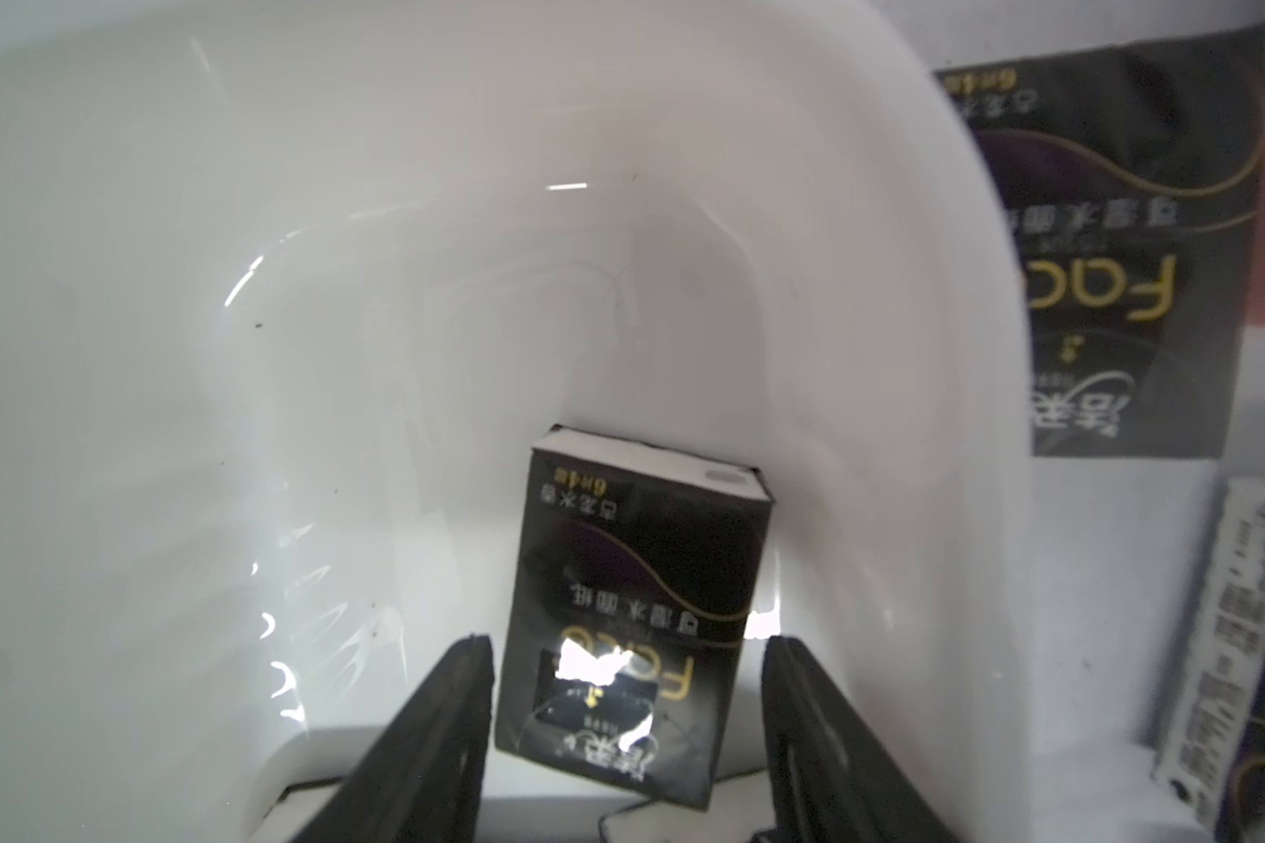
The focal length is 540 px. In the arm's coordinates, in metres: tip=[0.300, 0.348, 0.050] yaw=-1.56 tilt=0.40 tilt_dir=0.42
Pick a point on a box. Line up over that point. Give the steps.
Box: at (645, 522)
Going straight down, the gripper lands at: (642, 637)
Gap right in the picture ≈ 0.000 m
Gap up in the picture ≈ 0.022 m
Picture right, in the arm's axes = (cos(yaw), sin(yaw)) = (cos(-1.56), sin(-1.56)) = (0.011, -1.000)
Picture up, in the arm's axes = (-sin(yaw), cos(yaw)) = (1.000, 0.011)
Move = gap right · picture right + gap up · picture up = 0.000 · (0.011, -1.000) + 0.022 · (1.000, 0.011) = (0.022, 0.000) m
New position = tip + move = (0.300, 0.348) + (0.022, 0.000) = (0.322, 0.348) m
Length of the move = √(0.022² + 0.000²) = 0.022 m
Already lined up (within 0.02 m)? 0.022 ≥ 0.02, so no
